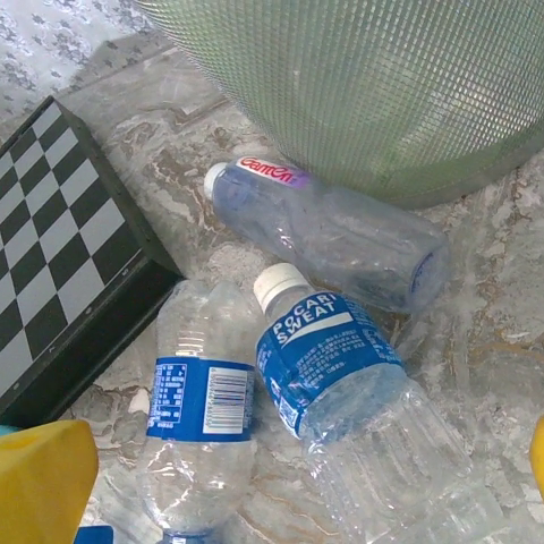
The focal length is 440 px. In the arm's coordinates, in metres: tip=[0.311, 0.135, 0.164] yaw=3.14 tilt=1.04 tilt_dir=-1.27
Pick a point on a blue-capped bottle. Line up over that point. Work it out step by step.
Blue-capped bottle: pixel (198, 450)
Going straight down, the gripper lands at: (436, 478)
Error right in the picture ≈ -0.117 m
Error up in the picture ≈ 0.020 m
Picture right, in the arm's axes = (cos(yaw), sin(yaw)) = (cos(3.14), sin(3.14)) = (-1.000, 0.002)
Picture up, in the arm's axes = (-sin(yaw), cos(yaw)) = (-0.002, -1.000)
Move = error right · picture right + error up · picture up = -0.117 · (-1.000, 0.002) + 0.020 · (-0.002, -1.000) = (0.117, -0.020) m
New position = tip + move = (0.311, 0.135) + (0.117, -0.020) = (0.428, 0.115) m
Length of the move = √(0.117² + (-0.020)²) = 0.119 m
Lined up before the move (within 0.02 m)? 0.119 ≥ 0.02, so no
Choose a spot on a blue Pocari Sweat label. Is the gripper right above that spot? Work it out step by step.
Blue Pocari Sweat label: pixel (326, 339)
Going straight down, the gripper lands at: (436, 478)
Error right in the picture ≈ -0.035 m
Error up in the picture ≈ 0.058 m
Picture right, in the arm's axes = (cos(yaw), sin(yaw)) = (cos(3.14), sin(3.14)) = (-1.000, 0.002)
Picture up, in the arm's axes = (-sin(yaw), cos(yaw)) = (-0.002, -1.000)
Move = error right · picture right + error up · picture up = -0.035 · (-1.000, 0.002) + 0.058 · (-0.002, -1.000) = (0.035, -0.058) m
New position = tip + move = (0.311, 0.135) + (0.035, -0.058) = (0.346, 0.077) m
Length of the move = √(0.035² + (-0.058)²) = 0.068 m
Lined up (within 0.02 m)? 0.068 ≥ 0.02, so no
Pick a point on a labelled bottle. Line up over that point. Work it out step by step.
Labelled bottle: pixel (372, 249)
Going straight down, the gripper lands at: (436, 478)
Error right in the picture ≈ -0.014 m
Error up in the picture ≈ 0.109 m
Picture right, in the arm's axes = (cos(yaw), sin(yaw)) = (cos(3.14), sin(3.14)) = (-1.000, 0.002)
Picture up, in the arm's axes = (-sin(yaw), cos(yaw)) = (-0.002, -1.000)
Move = error right · picture right + error up · picture up = -0.014 · (-1.000, 0.002) + 0.109 · (-0.002, -1.000) = (0.014, -0.109) m
New position = tip + move = (0.311, 0.135) + (0.014, -0.109) = (0.325, 0.026) m
Length of the move = √(0.014² + (-0.109)²) = 0.110 m
Lined up before the move (within 0.02 m)? 0.110 ≥ 0.02, so no
